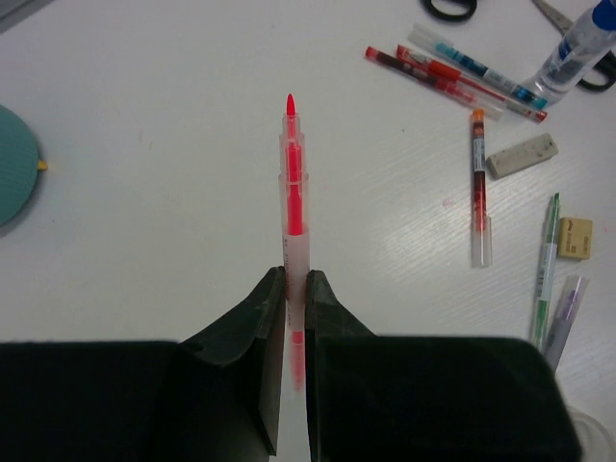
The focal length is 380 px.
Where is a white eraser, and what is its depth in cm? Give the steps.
Location: (522, 156)
Endpoints: (488, 169), (556, 142)
Span in pixels = √((556 − 488)² + (169 − 142)²) = 73 px
Actual span ≈ 5.9 cm
Distance = focal length × actual span ÷ span in pixels = 380 × 5.9 ÷ 73 = 30.7 cm
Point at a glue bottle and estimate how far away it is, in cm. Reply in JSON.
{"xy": [577, 43], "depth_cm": 26.7}
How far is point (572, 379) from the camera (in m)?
0.296
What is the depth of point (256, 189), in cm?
36.4
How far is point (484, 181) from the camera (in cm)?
32.5
